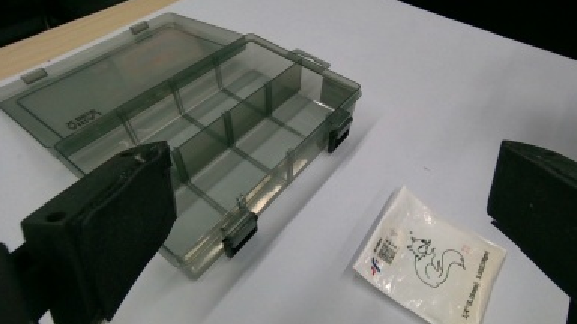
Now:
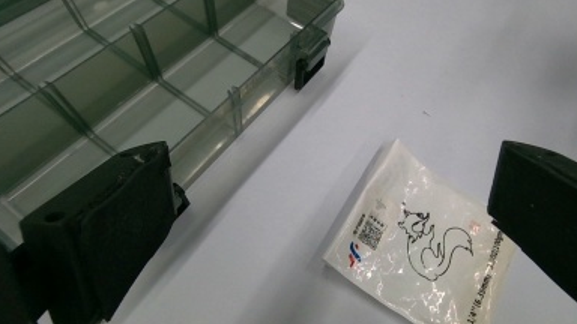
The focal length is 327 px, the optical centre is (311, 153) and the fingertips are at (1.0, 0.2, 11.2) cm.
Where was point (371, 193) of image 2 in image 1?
[386, 223]
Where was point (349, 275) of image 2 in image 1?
[372, 280]
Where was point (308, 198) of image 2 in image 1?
[340, 228]
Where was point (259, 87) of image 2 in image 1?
[304, 151]
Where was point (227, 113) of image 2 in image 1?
[285, 166]
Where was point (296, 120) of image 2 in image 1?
[330, 174]
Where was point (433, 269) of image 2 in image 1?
[435, 278]
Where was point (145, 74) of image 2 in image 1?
[224, 143]
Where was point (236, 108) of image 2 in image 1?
[290, 164]
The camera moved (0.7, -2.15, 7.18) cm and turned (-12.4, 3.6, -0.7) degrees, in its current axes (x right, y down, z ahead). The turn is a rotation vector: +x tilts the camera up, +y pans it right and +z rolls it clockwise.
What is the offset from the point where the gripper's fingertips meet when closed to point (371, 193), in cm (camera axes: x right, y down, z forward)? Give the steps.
In image 1: (386, 223)
Lens distortion: small
With the camera's turn undone = (386, 223) rotated by (12.4, -3.6, 0.7) degrees = (363, 152)
Parallax in y = 152 - 193 = -41 px
Pixels from centre = 152 - 153 = -1 px
Depth = (focal length * move down - pixels from centre * move ahead) / parallax = (327 * (-2.15) - (-1) * 7.18) / (-41) = (-703.05 - (-7.18)) / (-41) = -695.87 / (-41) = 17.0 cm
Right of the camera = (x - centre x) * depth / focal length = (371 - 311) * 17.0 / 327 = 3.1 cm
Down from the camera = (y - centre y) * depth / focal length = (193 - 153) * 17.0 / 327 = 2.1 cm
From the fingertips = (right, down, depth) - fingertips = (3.1, 2.1, 17.0) - (1.0, 0.2, 11.2) = (2.1, 1.9, 5.8) cm
If I closed now, would that point be between the fingertips? no
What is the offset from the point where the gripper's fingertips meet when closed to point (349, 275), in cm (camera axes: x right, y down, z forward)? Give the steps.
In image 1: (372, 280)
Lens distortion: small
With the camera's turn undone = (372, 280) rotated by (12.4, -3.6, 0.7) degrees = (347, 204)
Parallax in y = 204 - 275 = -71 px
Pixels from centre = 204 - 153 = 51 px
Depth = (focal length * move down - pixels from centre * move ahead) / parallax = (327 * (-2.15) - 51 * 7.18) / (-71) = (-703.05 - 366.18) / (-71) = -1069.23 / (-71) = 15.1 cm
Right of the camera = (x - centre x) * depth / focal length = (349 - 311) * 15.1 / 327 = 1.8 cm
Down from the camera = (y - centre y) * depth / focal length = (275 - 153) * 15.1 / 327 = 5.6 cm
From the fingertips = (right, down, depth) - fingertips = (1.8, 5.6, 15.1) - (1.0, 0.2, 11.2) = (0.8, 5.4, 3.9) cm
If I closed now, would that point be between the fingertips? no
